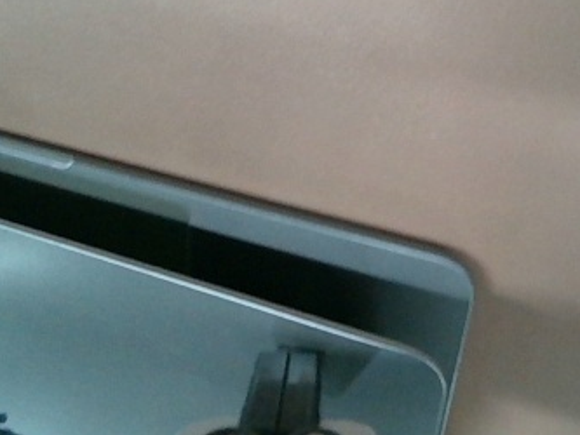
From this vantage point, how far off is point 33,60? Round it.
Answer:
21 centimeters
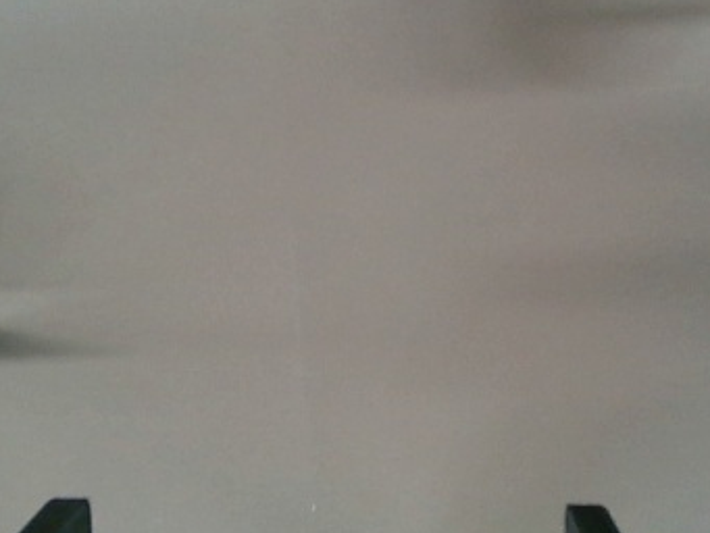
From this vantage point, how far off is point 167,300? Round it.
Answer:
58 centimeters
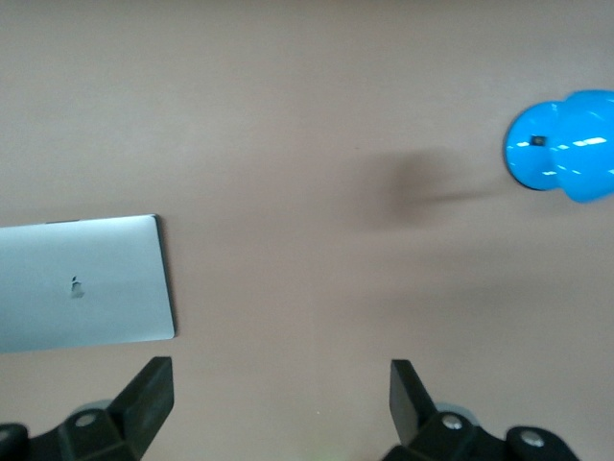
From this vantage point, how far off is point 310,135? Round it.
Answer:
58 centimeters
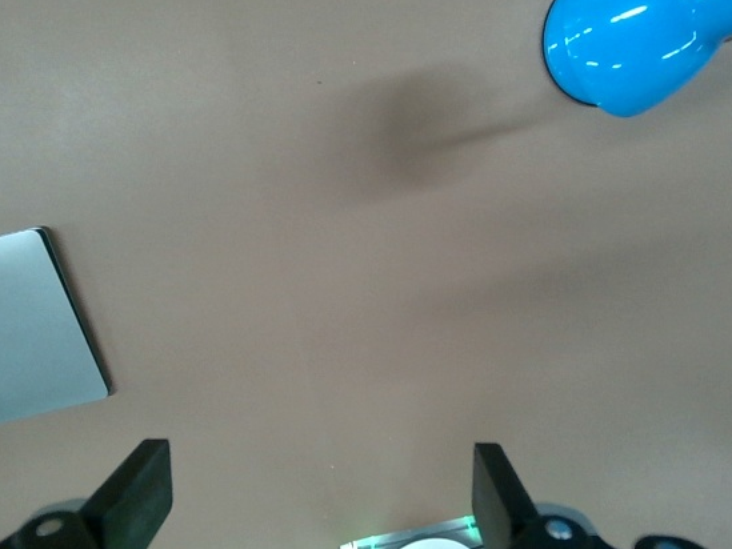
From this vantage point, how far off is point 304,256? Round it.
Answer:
59 centimeters
